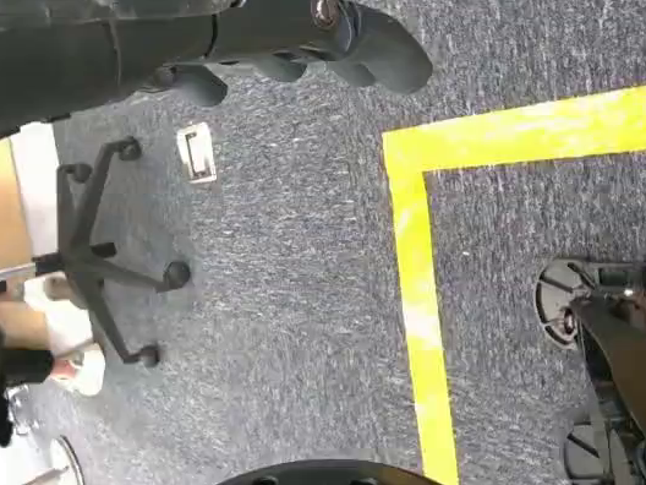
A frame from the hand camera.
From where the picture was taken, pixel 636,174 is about 54 cm away.
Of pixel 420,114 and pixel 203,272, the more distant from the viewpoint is pixel 203,272.
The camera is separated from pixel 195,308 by 119 cm.
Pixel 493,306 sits 68 cm from the camera.
